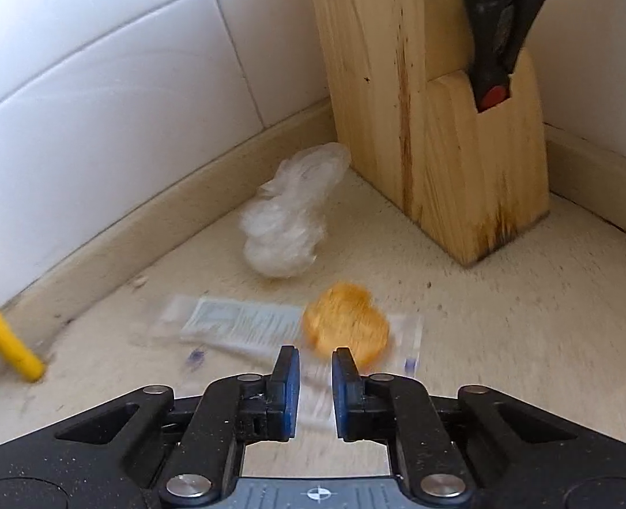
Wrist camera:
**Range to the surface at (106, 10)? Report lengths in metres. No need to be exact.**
Approx. 0.21 m.

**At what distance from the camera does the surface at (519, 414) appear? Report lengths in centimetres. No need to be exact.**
Approx. 8 cm.

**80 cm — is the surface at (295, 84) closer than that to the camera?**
Yes.

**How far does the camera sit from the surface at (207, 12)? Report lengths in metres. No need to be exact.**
Approx. 0.25 m.

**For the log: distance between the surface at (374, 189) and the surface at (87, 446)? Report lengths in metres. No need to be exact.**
Approx. 0.28 m.

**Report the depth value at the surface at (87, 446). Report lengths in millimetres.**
Approx. 63 mm.

